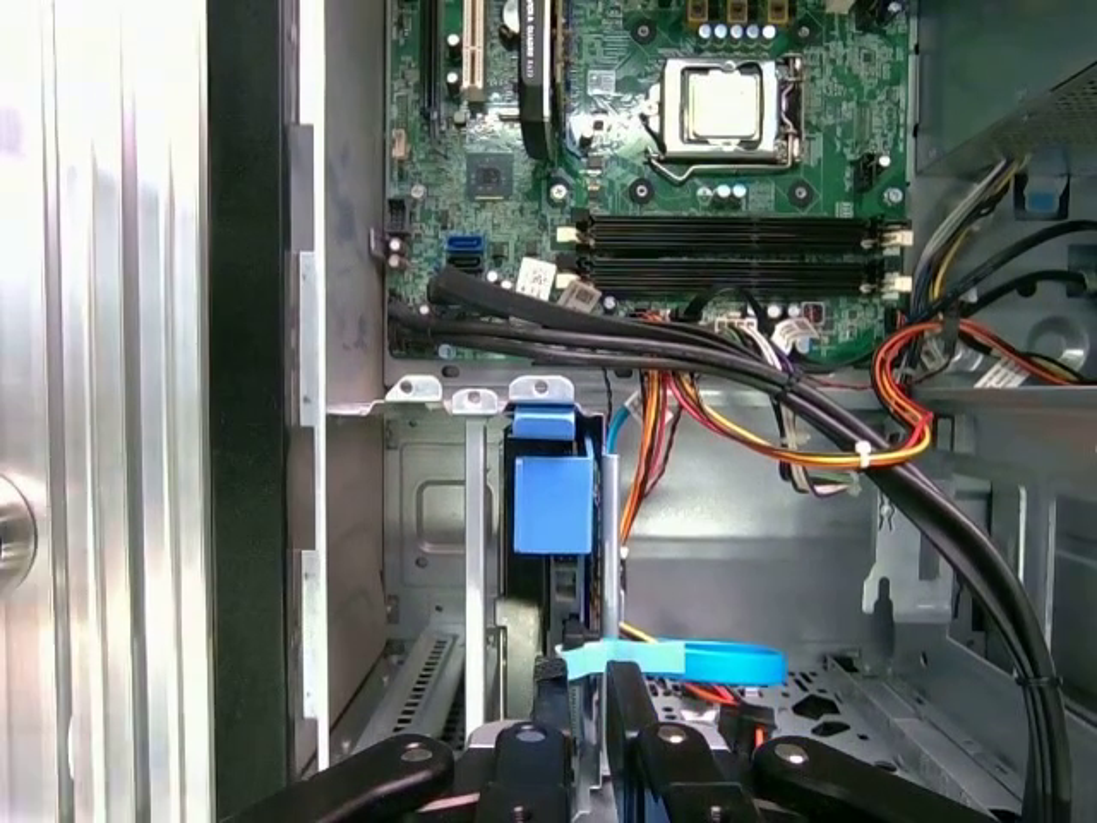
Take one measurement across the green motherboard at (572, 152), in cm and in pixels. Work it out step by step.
Physical size ≈ 24.5 cm
Opposite edges: (389, 152), (905, 152)
Size in the image = 905 − 389 = 516 px
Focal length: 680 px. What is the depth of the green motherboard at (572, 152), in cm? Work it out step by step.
Depth = focal length × physical size / size in the image = 680 × 24.5 / 516 = 32.3 cm
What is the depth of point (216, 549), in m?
0.17
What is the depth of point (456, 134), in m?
0.32
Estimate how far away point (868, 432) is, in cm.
24.8
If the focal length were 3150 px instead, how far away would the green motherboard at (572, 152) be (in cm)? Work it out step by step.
Depth = focal length × physical size / size in the image = 3150 × 24.5 / 516 = 149.6 cm
